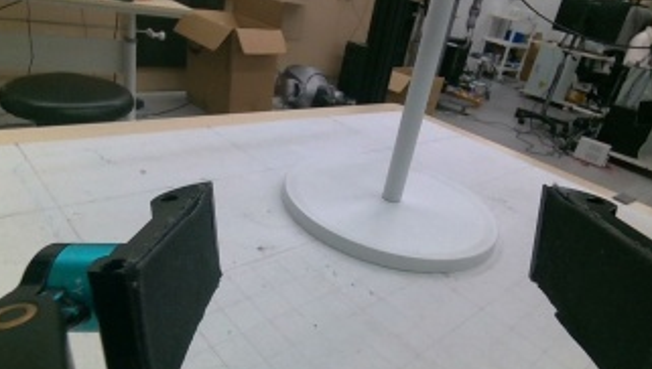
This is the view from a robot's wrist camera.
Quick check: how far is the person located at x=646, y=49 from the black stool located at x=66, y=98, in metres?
3.89 metres

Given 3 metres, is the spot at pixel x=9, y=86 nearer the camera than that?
yes

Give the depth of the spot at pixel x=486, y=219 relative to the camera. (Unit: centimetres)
43 centimetres

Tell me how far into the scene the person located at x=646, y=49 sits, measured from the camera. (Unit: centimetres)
331 centimetres

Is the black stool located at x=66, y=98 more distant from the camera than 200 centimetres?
no

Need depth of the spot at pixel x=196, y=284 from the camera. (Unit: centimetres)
9 centimetres

